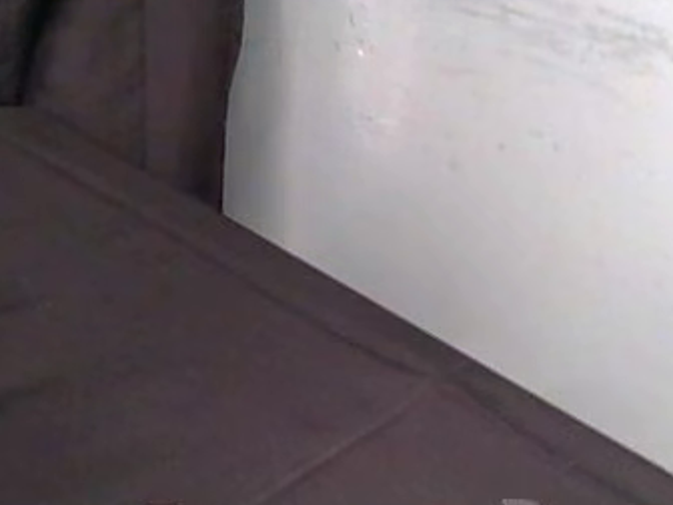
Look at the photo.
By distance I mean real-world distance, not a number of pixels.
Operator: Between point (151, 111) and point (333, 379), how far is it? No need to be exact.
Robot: 51 cm
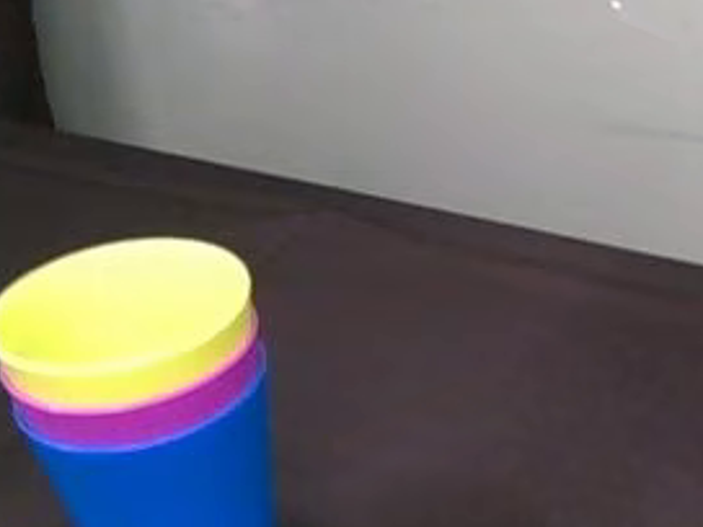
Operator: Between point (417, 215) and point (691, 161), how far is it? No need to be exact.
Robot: 28 cm
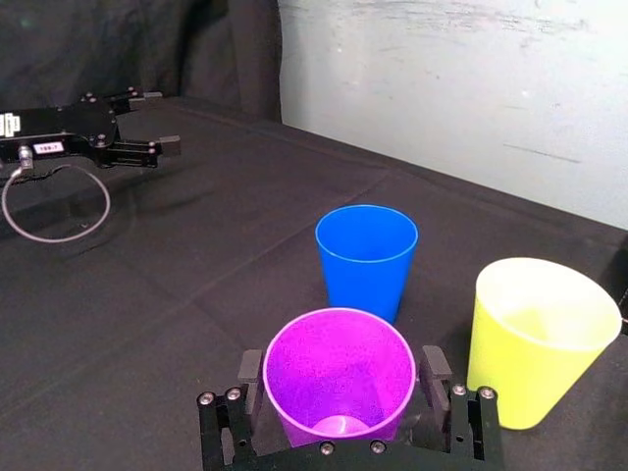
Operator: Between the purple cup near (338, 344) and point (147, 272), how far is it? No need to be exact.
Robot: 23 cm
